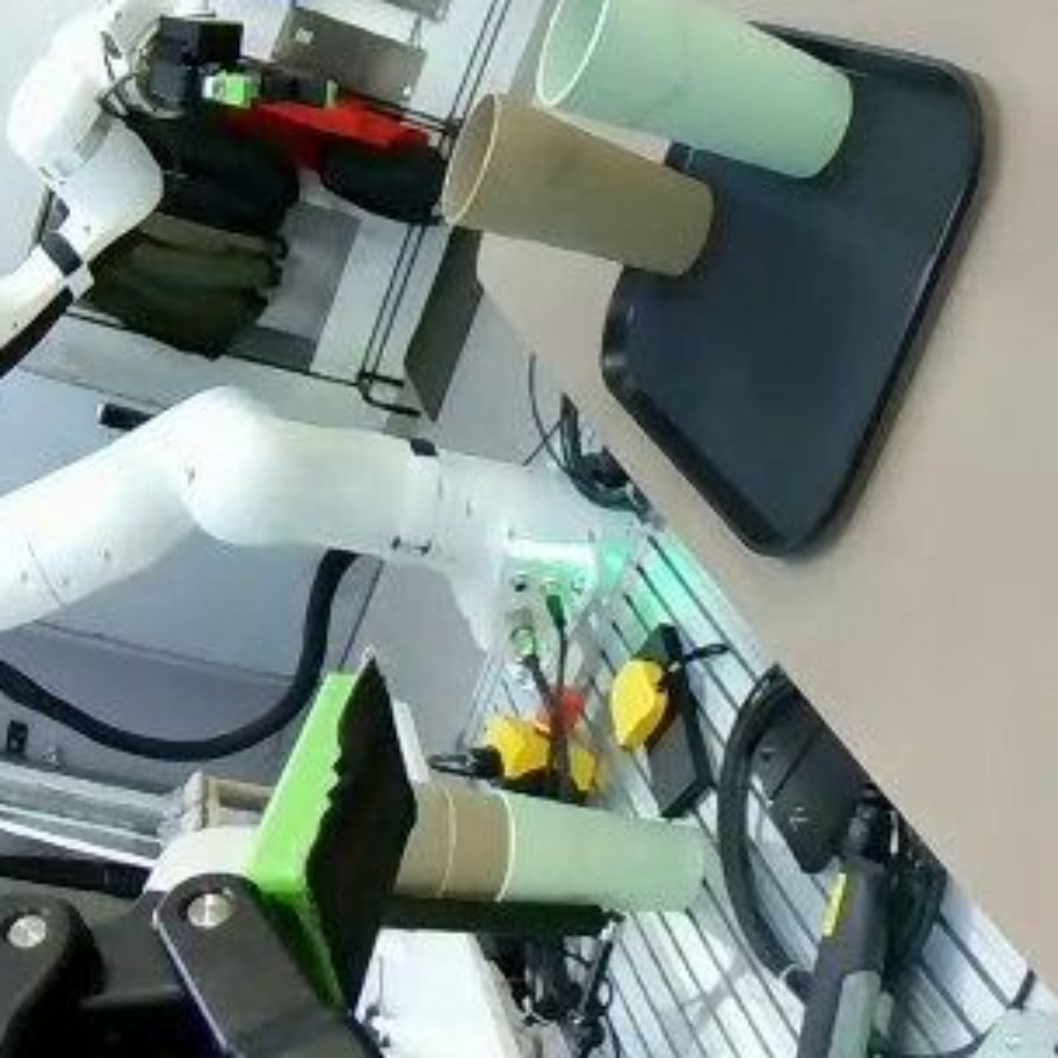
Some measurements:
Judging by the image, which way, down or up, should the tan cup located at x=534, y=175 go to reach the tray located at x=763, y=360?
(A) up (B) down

(B) down

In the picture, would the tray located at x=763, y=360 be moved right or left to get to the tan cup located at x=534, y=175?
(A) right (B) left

(B) left

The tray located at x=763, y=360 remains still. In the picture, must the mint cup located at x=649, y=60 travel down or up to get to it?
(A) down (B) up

(A) down

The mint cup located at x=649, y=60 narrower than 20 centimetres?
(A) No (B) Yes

(B) Yes

